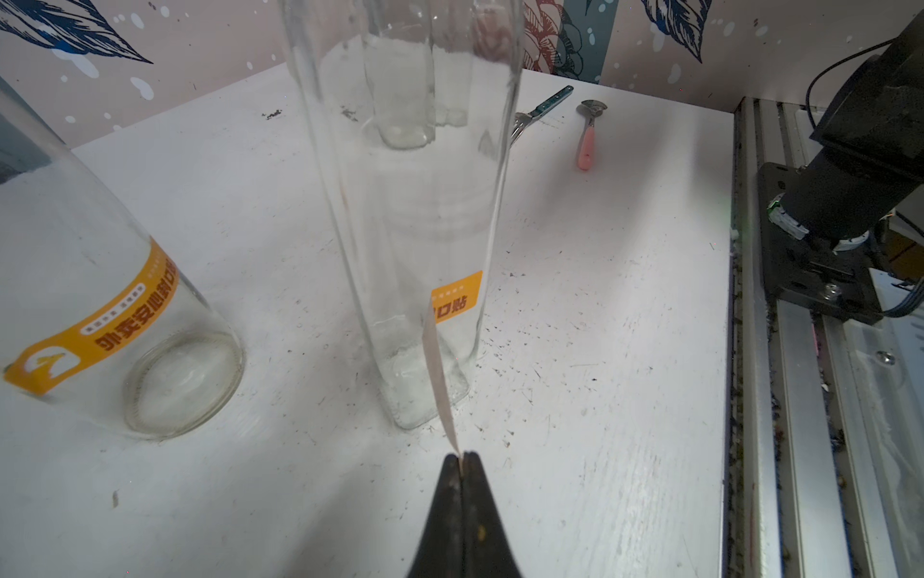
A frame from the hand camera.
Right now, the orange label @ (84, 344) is 6.1 inches from the gripper tips.
